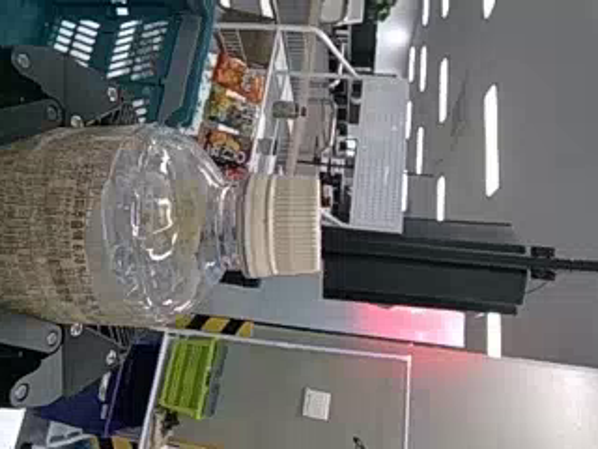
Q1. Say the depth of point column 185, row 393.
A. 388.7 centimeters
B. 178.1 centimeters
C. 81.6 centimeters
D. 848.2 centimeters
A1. B

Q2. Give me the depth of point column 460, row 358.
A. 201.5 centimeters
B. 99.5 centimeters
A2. A

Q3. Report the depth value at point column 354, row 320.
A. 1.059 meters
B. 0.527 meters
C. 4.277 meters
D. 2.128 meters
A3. D

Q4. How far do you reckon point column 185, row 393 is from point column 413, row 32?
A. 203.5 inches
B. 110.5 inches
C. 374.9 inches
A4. C

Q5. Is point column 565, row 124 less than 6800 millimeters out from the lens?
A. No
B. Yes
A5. B

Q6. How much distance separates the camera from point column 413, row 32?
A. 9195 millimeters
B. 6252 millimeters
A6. A

